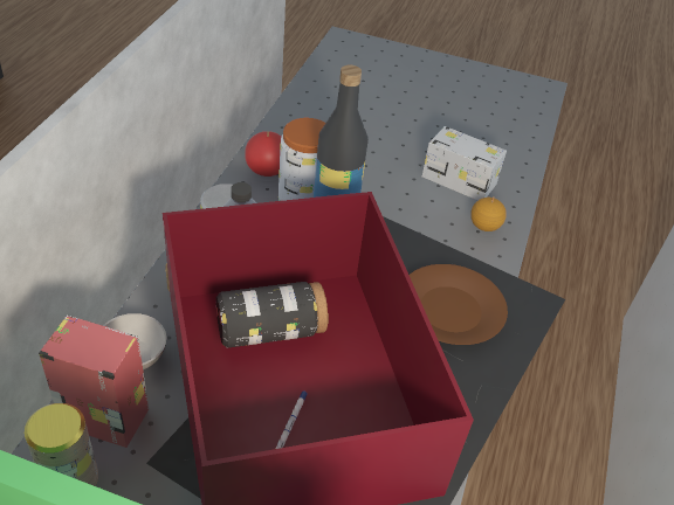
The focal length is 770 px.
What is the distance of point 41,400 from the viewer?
48.96 inches

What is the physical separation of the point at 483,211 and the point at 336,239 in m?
0.291

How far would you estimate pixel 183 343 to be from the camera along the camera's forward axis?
2.926 ft

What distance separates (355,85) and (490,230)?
378 millimetres

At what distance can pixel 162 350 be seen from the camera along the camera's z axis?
1.049 m

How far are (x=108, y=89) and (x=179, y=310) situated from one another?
0.435 metres

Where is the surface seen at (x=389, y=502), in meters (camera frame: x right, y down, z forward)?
(0.064, 0.308, 0.941)

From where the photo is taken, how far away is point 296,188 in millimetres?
1289

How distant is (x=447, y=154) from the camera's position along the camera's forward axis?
138.1cm

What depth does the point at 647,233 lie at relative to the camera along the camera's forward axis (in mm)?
2389

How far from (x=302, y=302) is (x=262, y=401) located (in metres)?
0.148

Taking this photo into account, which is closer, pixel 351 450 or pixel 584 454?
pixel 351 450

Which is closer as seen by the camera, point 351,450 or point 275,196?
point 351,450

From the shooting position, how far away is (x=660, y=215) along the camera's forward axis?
8.061 ft

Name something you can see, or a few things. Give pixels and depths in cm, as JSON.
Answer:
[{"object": "jar", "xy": [270, 313], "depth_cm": 106.5}, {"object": "box", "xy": [97, 378], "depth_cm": 88.2}, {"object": "plate", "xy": [460, 303], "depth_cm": 120.8}]

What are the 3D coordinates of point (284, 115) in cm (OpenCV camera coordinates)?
(-10.4, -27.3, 154.7)

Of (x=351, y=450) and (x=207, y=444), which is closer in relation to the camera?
(x=351, y=450)

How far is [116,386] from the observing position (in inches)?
34.99
